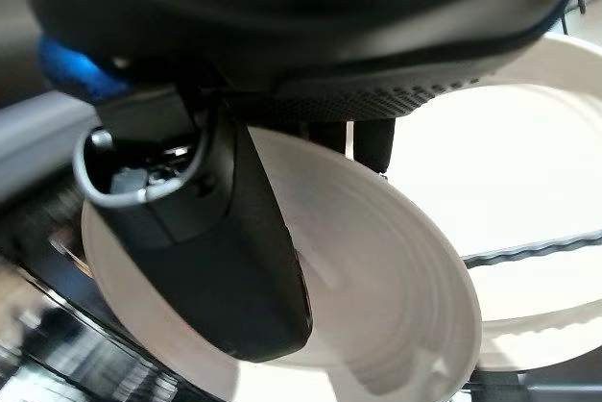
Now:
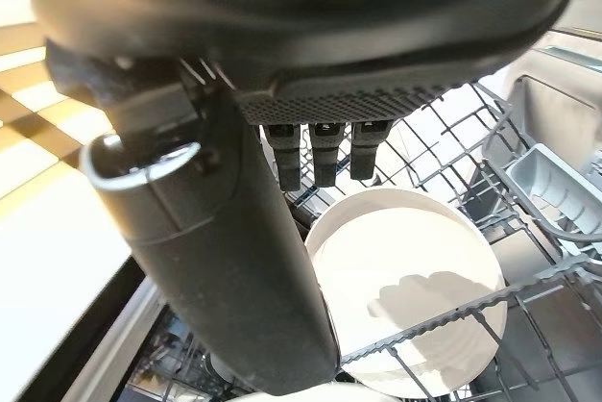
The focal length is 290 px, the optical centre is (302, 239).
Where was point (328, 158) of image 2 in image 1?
moved
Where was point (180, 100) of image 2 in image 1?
on the gripper
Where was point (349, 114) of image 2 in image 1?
on the gripper
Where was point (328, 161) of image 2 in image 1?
moved
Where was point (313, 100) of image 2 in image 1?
on the gripper
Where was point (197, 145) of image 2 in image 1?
moved
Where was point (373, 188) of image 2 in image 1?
hidden
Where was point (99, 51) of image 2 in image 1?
on the gripper
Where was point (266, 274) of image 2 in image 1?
on the gripper
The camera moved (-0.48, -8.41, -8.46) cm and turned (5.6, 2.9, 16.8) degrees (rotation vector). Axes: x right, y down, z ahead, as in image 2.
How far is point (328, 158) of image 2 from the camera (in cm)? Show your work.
Match in image 1: it moved, so can't triangulate
Depth by eye ≈ 15.2 cm
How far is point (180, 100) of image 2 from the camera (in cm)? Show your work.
Match in image 1: it moves with the camera, so can't triangulate
Depth by eye ≈ 5.0 cm
